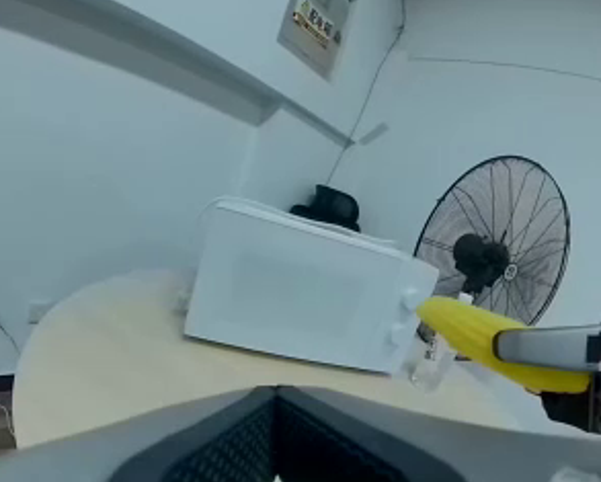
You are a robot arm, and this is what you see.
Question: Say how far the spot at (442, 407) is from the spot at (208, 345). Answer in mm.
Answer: ~483 mm

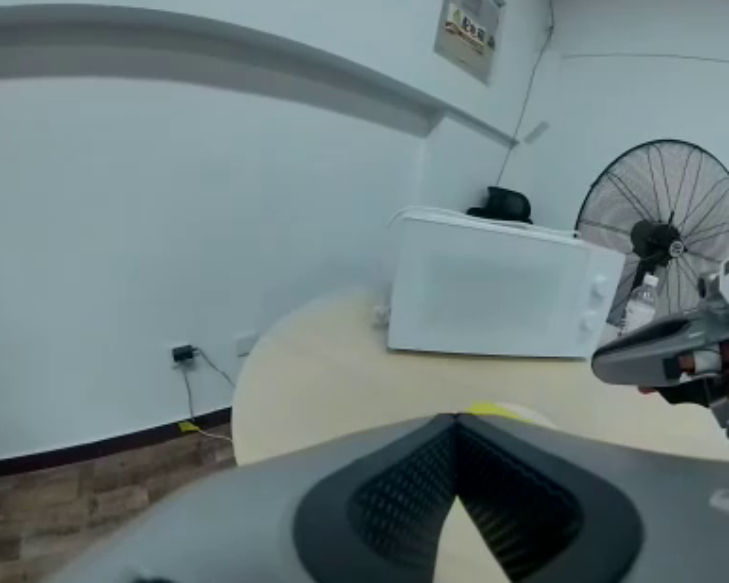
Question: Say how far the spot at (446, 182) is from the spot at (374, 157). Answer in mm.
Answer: ~413 mm

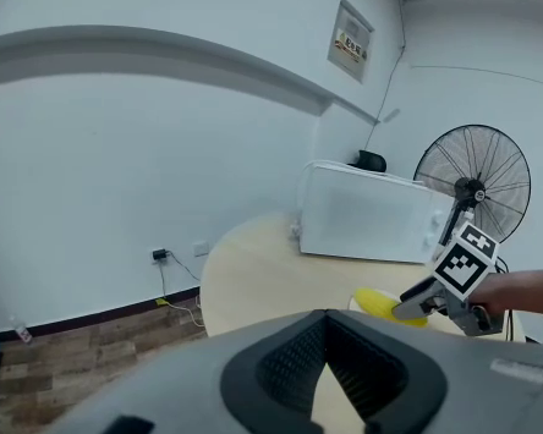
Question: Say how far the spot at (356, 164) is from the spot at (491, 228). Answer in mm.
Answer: ~1097 mm

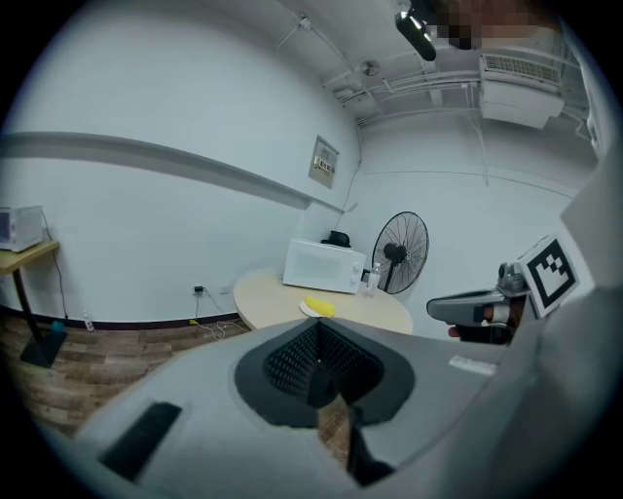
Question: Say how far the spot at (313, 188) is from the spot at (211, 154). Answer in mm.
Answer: ~1081 mm

